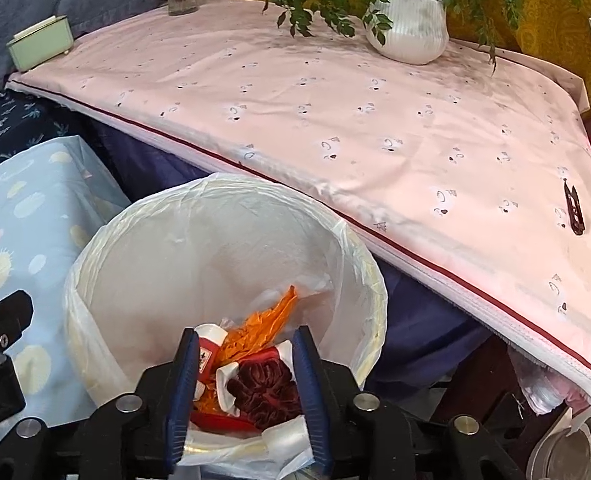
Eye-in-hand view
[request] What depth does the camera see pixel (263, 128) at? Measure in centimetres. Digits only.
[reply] 36
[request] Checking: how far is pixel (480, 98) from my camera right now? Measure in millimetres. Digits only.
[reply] 466
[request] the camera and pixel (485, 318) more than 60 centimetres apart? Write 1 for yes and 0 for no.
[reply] 0
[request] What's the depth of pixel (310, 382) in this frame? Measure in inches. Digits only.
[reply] 4
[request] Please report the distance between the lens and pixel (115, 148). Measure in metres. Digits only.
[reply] 0.78
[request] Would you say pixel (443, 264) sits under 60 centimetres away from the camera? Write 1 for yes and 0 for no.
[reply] 1
